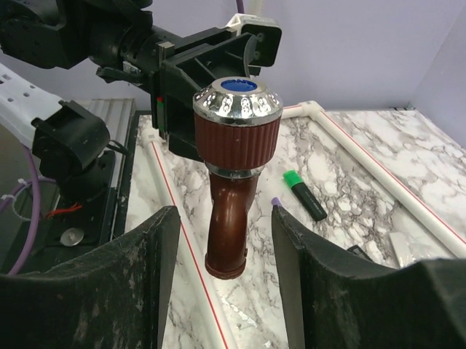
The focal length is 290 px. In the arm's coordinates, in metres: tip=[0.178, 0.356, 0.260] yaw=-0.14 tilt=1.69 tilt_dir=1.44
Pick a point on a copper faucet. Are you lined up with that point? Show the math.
Copper faucet: pixel (234, 145)
Spot straight below the gripper: (224, 213)
Error right in the image ~ 0.001 m
Error up in the image ~ -0.005 m, ignoring height (the point only appears above the landing spot because of the viewpoint)
Image right, in the arm's axes = (cos(yaw), sin(yaw)) = (cos(-0.14), sin(-0.14)) = (0.990, -0.140)
Image up, in the arm's axes = (-sin(yaw), cos(yaw)) = (0.140, 0.990)
Move = error right * image right + error up * image up = 0.001 * (0.990, -0.140) + (-0.005) * (0.140, 0.990) = (0.000, -0.005) m
New position = tip + move = (0.178, 0.356) + (0.000, -0.005) = (0.178, 0.351) m
Distance to move = sqrt(0.000**2 + (-0.005)**2) = 0.005 m
Lined up (within 0.02 m)? 0.005 < 0.02, so yes
